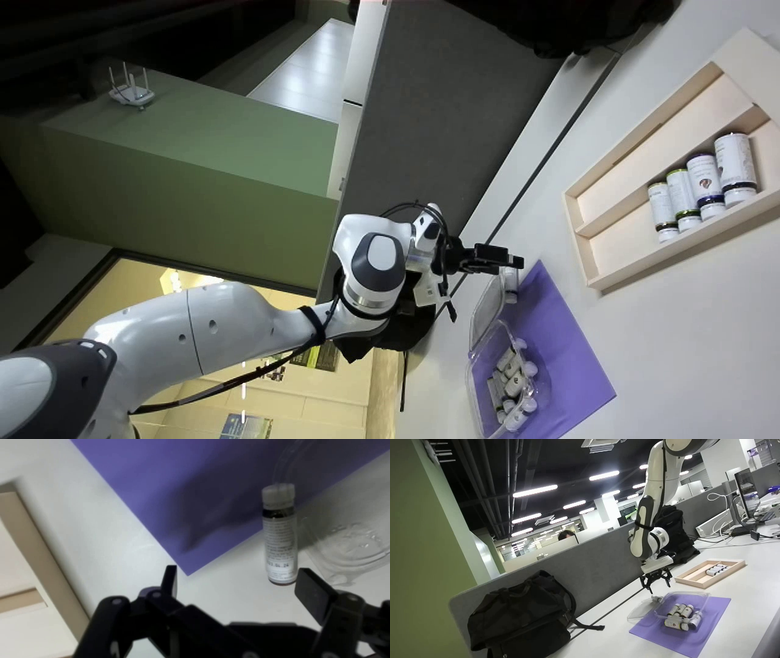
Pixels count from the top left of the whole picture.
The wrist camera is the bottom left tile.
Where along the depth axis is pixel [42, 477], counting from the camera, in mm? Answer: 176 millimetres.
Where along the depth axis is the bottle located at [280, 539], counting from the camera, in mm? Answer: 166 millimetres.
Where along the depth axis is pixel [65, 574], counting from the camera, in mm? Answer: 209 millimetres.
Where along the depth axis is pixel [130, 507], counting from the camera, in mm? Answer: 183 millimetres.
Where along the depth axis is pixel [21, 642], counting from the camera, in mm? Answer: 239 millimetres.
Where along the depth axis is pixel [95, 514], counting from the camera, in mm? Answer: 187 millimetres.
